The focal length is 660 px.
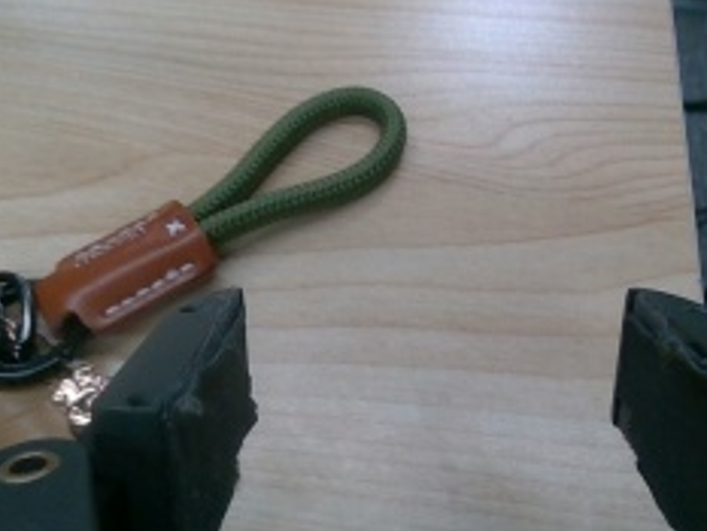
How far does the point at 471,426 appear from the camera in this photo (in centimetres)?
14.2

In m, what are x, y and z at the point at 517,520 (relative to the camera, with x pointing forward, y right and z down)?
(0.131, 0.034, 0.052)

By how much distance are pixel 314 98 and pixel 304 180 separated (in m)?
0.024

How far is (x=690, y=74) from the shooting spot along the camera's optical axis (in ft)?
3.648

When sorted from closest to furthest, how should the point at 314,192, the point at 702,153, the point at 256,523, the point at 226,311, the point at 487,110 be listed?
1. the point at 226,311
2. the point at 256,523
3. the point at 314,192
4. the point at 487,110
5. the point at 702,153

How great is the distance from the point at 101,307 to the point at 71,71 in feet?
0.297

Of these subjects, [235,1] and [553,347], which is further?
[235,1]

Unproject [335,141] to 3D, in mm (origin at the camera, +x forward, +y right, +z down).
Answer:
(185, -5, -34)

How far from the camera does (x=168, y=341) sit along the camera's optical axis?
8.3cm

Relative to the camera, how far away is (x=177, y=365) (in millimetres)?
77

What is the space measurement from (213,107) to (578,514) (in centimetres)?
14.2

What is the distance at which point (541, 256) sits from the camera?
16.4 cm

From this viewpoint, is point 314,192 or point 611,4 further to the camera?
point 611,4

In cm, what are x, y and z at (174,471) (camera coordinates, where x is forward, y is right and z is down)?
(6.9, -1.9, 2.2)

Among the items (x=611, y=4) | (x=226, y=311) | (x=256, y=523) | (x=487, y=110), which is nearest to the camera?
(x=226, y=311)

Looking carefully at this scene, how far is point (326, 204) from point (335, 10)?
79 millimetres

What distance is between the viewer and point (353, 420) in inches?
5.62

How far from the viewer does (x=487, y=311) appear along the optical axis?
156 mm

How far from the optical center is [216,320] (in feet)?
0.294

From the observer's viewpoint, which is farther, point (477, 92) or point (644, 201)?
point (477, 92)

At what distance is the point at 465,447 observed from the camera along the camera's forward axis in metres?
0.139

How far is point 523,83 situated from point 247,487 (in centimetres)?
13.7

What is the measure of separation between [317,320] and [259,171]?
0.143ft
